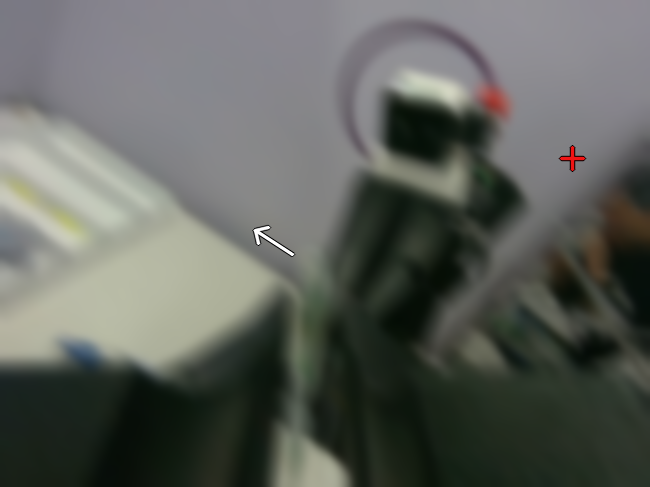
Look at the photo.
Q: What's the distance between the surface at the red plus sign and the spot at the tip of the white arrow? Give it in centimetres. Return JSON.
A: {"result_cm": 64.4}
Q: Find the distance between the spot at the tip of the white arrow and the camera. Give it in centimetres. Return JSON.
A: {"result_cm": 87.7}
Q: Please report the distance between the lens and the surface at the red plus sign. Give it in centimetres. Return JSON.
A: {"result_cm": 72.4}
